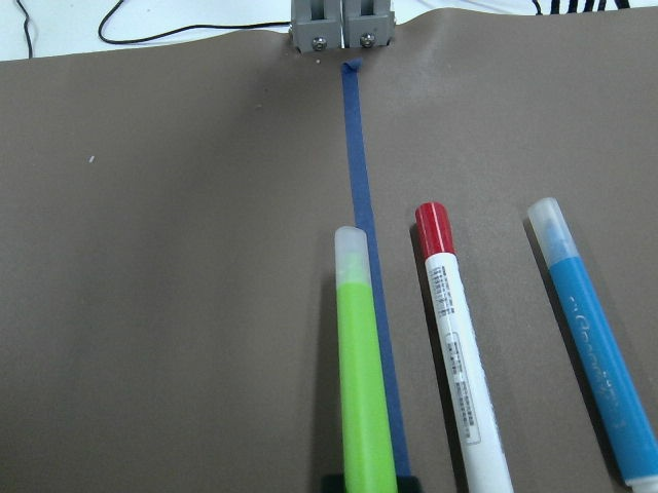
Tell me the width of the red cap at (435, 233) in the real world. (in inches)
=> 0.6 in
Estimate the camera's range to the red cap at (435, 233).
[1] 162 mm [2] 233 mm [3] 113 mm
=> 2
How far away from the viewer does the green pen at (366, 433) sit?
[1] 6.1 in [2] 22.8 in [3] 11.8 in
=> 1
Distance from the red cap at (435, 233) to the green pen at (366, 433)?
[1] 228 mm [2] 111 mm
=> 2
